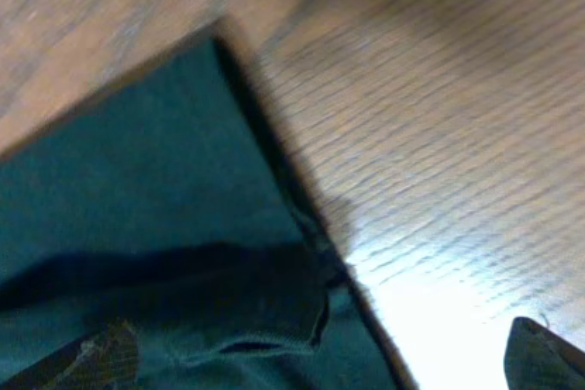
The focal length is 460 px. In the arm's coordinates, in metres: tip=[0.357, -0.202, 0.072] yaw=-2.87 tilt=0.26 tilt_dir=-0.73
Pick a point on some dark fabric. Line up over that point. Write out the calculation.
Dark fabric: pixel (141, 223)
Spot straight below the gripper: (352, 233)
Gap right in the image: about -0.084 m
Gap up in the image: about 0.001 m
Image right, in the arm's axes = (cos(yaw), sin(yaw)) = (cos(-2.87), sin(-2.87)) = (-0.963, -0.268)
Image up, in the arm's axes = (-sin(yaw), cos(yaw)) = (0.268, -0.963)
Move = gap right * image right + gap up * image up = -0.084 * (-0.963, -0.268) + 0.001 * (0.268, -0.963) = (0.081, 0.022) m
Target = tip + move = (0.357, -0.202) + (0.081, 0.022) = (0.438, -0.180) m
Length of the move = sqrt(0.081^2 + 0.022^2) = 0.084 m
Already lined up (within 0.02 m)? 0.084 >= 0.02, so no
